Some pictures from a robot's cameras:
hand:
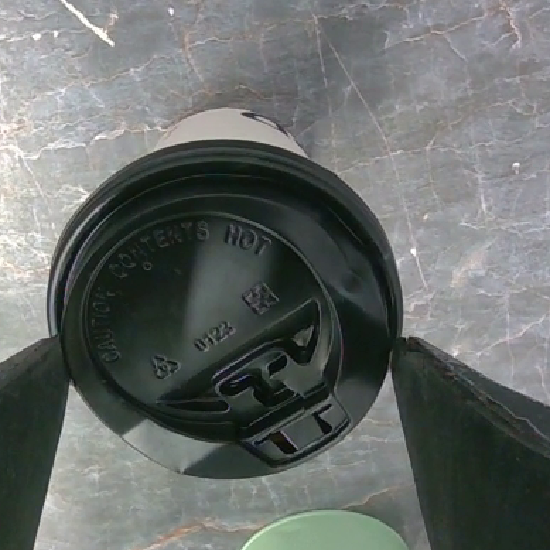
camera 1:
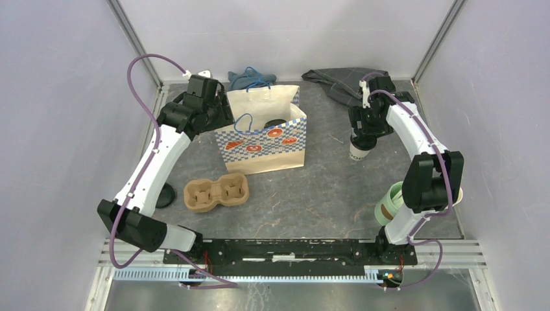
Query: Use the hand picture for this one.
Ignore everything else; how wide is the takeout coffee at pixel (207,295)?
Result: 8.4cm
